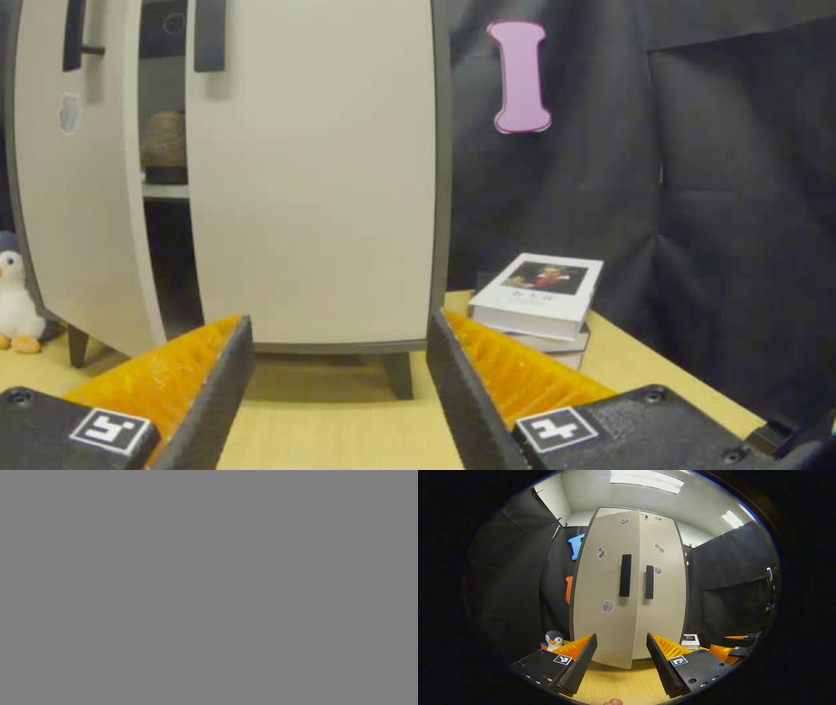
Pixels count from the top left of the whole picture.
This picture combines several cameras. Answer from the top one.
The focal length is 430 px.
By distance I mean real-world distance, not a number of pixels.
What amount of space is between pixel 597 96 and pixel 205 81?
3.195 feet

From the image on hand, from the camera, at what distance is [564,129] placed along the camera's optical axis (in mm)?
1008

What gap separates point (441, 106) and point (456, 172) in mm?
567

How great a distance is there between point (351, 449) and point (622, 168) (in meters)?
1.007

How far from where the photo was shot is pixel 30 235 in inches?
13.05

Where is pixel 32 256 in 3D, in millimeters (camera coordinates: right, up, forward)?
(-439, -61, 342)

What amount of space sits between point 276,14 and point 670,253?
1217 millimetres

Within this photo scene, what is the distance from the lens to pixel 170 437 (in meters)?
0.074

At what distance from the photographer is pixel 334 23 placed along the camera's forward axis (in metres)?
0.351

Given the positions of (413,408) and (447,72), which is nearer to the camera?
(447,72)

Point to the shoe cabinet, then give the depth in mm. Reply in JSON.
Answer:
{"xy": [278, 61], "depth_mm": 350}

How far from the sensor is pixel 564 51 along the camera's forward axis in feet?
3.086

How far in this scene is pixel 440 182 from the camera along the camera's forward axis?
43.4 centimetres

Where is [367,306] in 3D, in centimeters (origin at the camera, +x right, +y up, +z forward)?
(-5.3, -9.0, 45.3)

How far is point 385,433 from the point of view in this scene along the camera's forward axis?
0.442 meters

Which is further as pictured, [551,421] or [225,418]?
[225,418]

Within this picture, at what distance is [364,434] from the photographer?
1.436 ft

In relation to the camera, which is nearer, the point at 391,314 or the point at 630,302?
the point at 391,314
